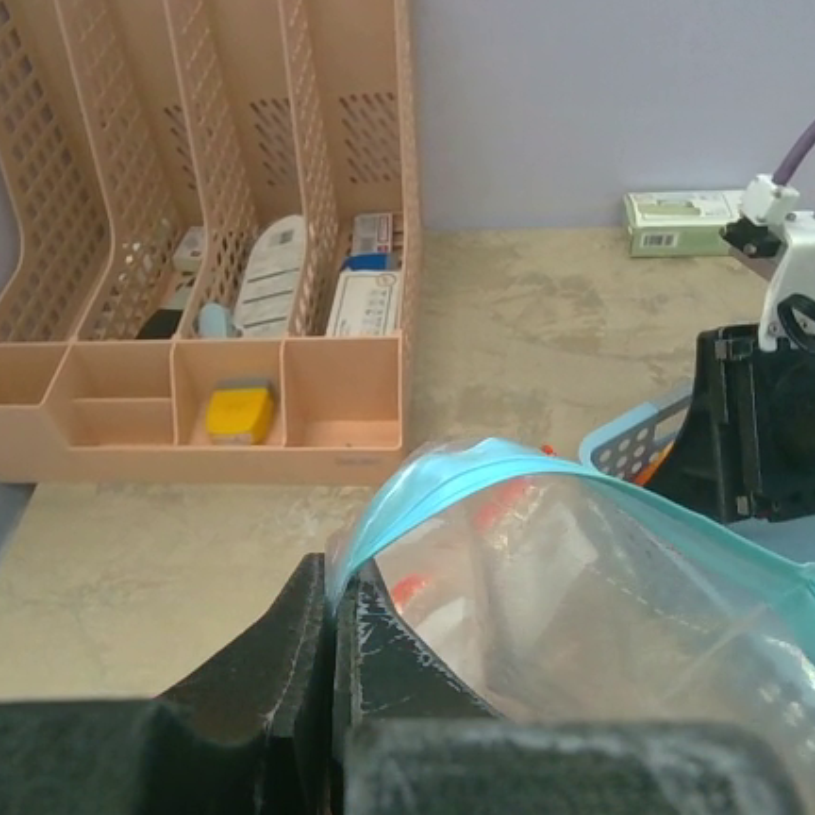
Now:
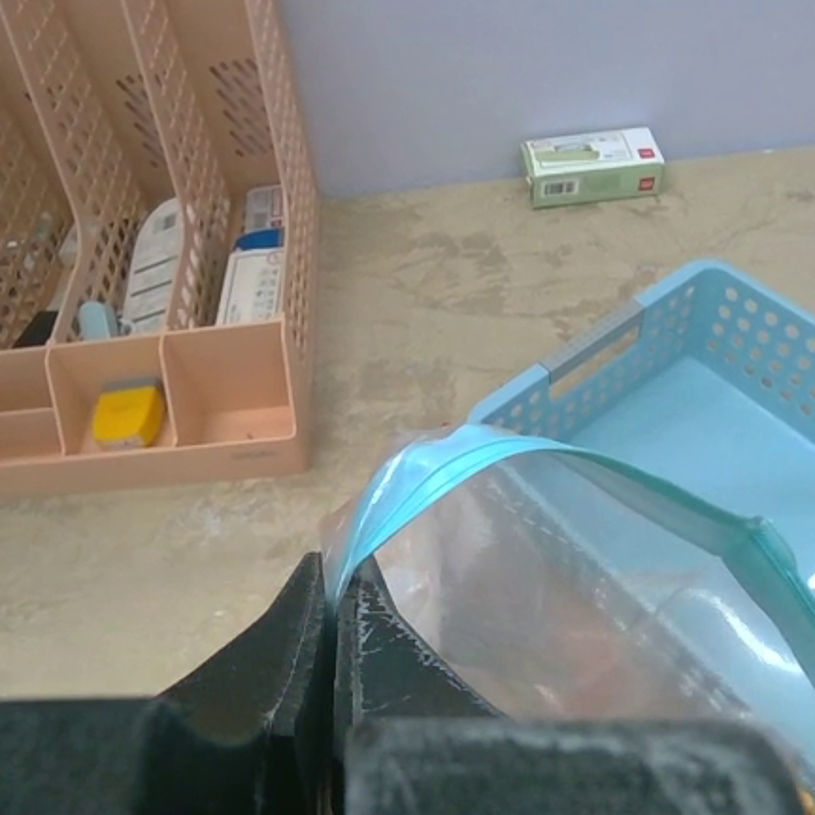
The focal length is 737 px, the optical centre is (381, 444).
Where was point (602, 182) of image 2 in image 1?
[701, 238]
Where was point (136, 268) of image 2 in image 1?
[249, 278]
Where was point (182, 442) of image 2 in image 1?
[290, 443]
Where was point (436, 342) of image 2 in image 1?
[533, 374]
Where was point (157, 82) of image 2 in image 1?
[299, 106]
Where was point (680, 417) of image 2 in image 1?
hidden
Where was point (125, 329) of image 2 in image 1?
[237, 332]
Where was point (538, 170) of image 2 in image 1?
[640, 221]
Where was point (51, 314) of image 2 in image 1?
[173, 311]
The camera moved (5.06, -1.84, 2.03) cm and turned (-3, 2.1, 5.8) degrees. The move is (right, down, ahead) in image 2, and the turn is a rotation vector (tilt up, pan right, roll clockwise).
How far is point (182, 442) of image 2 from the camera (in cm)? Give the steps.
Match in image 1: (290, 443)
Lens distortion: small
Without the rotation = (290, 443) rotated by (3, -2.1, -5.8) degrees = (261, 415)
Parallax in x = 261 - 182 = 79 px
Pixels from centre = 261 - 381 = -120 px
Depth = (focal length * move right - pixels from centre * move ahead) / parallax = (737 * 5.06 - (-120) * 2.03) / 79 = (3729.22 - (-243.6)) / 79 = 3972.82 / 79 = 50.3 cm
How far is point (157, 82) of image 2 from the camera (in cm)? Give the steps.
Match in image 1: (299, 106)
Lens distortion: small
Without the rotation = (299, 106) rotated by (3, -2.1, -5.8) degrees = (232, 68)
Parallax in x = 232 - 157 = 75 px
Pixels from centre = 232 - 381 = -149 px
Depth = (focal length * move right - pixels from centre * move ahead) / parallax = (737 * 5.06 - (-149) * 2.03) / 75 = (3729.22 - (-302.47)) / 75 = 4031.69 / 75 = 53.8 cm
